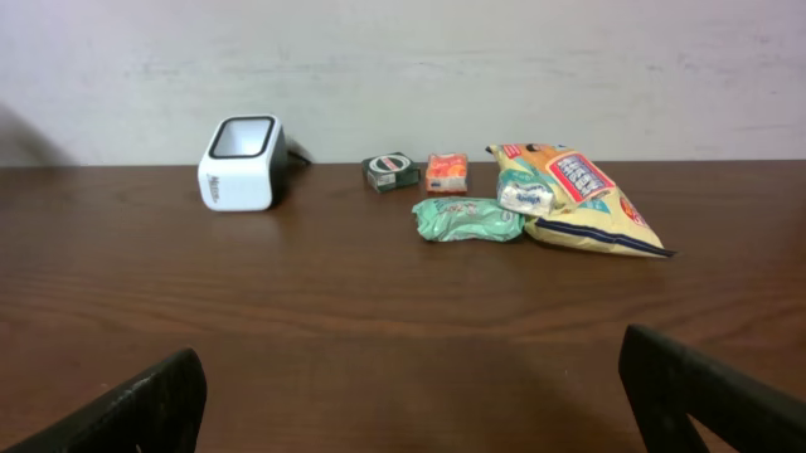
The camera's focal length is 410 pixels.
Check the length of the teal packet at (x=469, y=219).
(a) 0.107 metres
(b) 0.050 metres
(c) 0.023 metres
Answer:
a
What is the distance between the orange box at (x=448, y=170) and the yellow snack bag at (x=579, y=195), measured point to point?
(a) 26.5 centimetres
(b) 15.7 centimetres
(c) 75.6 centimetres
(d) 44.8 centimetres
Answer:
b
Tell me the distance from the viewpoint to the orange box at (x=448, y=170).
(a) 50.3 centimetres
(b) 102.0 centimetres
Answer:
a
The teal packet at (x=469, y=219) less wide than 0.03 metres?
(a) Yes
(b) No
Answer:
b
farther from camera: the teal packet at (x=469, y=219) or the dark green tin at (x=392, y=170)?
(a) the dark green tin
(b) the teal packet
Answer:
a
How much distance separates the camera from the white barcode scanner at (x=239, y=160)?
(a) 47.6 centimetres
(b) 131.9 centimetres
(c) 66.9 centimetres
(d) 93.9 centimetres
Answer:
a
